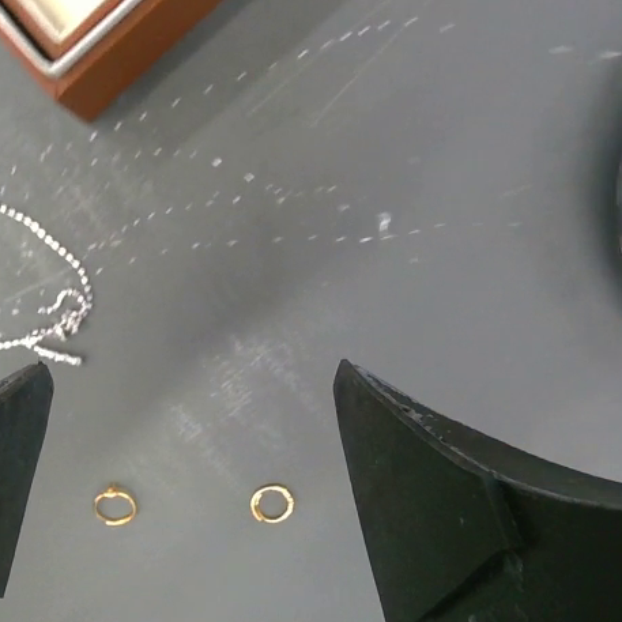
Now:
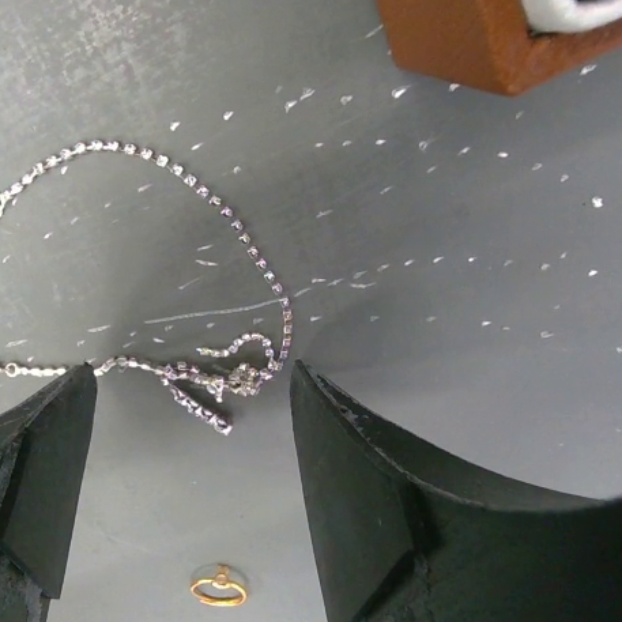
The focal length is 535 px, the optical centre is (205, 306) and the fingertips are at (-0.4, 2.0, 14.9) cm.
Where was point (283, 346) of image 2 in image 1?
[86, 292]
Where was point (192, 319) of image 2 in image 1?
[30, 291]
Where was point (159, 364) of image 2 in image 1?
[22, 336]
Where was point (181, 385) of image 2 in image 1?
[40, 344]
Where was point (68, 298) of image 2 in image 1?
out of view
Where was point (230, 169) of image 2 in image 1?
[23, 196]
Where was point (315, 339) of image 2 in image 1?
[104, 283]
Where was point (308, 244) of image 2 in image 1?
[79, 226]
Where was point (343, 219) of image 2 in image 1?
[92, 207]
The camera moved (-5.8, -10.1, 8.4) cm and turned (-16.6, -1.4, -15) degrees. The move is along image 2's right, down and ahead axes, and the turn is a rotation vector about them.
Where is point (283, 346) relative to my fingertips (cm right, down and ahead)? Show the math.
Same point in image 1: (86, 292)
Lens distortion: small
Corrected for the turn = (86, 292) rotated by (16.6, 1.4, 15) degrees = (122, 102)
Disparity in y = 102 - 346 = -244 px
Pixels from centre = 102 - 306 = -204 px
Depth = (focal length × move down - pixels from centre × move ahead) / disparity = (535 × (-10.1) - (-204) × 8.4) / (-244) = (-5403.5 - (-1713.6)) / (-244) = -3689.9 / (-244) = 15.1 cm
Right of the camera = (x - centre x) × depth / focal length = (283 - 205) × 15.1 / 535 = 2.2 cm
Down from the camera = (y - centre y) × depth / focal length = (346 - 306) × 15.1 / 535 = 1.1 cm
Offset = (right, down, depth) - fingertips = (2.2, 1.1, 15.1) - (-0.4, 2.0, 14.9) = (2.6, -0.9, 0.2) cm
Between the fingers? maybe
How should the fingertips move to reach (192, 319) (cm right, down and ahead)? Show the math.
Same point in image 1: (30, 291)
Lens distortion: small
Corrected for the turn = (30, 291) rotated by (16.6, 1.4, 15) degrees = (65, 86)
Disparity in y = 86 - 319 = -233 px
Pixels from centre = 86 - 306 = -220 px
Depth = (focal length × move down - pixels from centre × move ahead) / disparity = (535 × (-10.1) - (-220) × 8.4) / (-233) = (-5403.5 - (-1848)) / (-233) = -3555.5 / (-233) = 15.3 cm
Right of the camera = (x - centre x) × depth / focal length = (192 - 205) × 15.3 / 535 = -0.4 cm
Down from the camera = (y - centre y) × depth / focal length = (319 - 306) × 15.3 / 535 = 0.4 cm
Offset = (right, down, depth) - fingertips = (-0.4, 0.4, 15.3) - (-0.4, 2.0, 14.9) = (0.0, -1.6, 0.4) cm
Between the fingers? maybe
